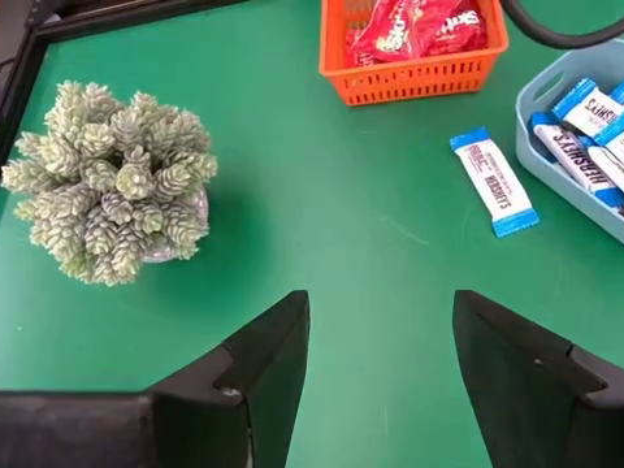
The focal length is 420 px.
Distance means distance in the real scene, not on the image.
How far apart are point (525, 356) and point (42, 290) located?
1.470ft

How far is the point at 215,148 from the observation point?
1.402 feet

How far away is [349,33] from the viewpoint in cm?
41.3

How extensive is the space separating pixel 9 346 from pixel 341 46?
1.353 feet

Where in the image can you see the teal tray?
(570, 185)

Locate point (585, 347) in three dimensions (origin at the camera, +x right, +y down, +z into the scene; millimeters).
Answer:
(185, 77, 274)

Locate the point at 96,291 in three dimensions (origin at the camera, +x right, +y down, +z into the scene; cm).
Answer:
(-19.6, 5.3, 39.0)

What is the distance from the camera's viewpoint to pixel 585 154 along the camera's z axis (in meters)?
0.302

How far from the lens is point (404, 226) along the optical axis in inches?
13.46

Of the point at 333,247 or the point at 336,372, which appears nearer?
the point at 336,372

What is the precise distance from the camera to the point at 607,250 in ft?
0.969

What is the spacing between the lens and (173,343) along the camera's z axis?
349 mm

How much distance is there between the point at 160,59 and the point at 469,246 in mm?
416

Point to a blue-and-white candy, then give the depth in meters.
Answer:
(493, 181), 0.328 meters

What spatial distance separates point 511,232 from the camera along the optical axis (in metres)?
0.314

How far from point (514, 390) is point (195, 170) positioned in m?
0.277

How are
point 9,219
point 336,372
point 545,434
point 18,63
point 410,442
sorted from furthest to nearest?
point 18,63 > point 9,219 > point 336,372 > point 410,442 > point 545,434

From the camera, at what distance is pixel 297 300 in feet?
0.319

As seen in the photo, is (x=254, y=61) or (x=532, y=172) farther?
(x=254, y=61)
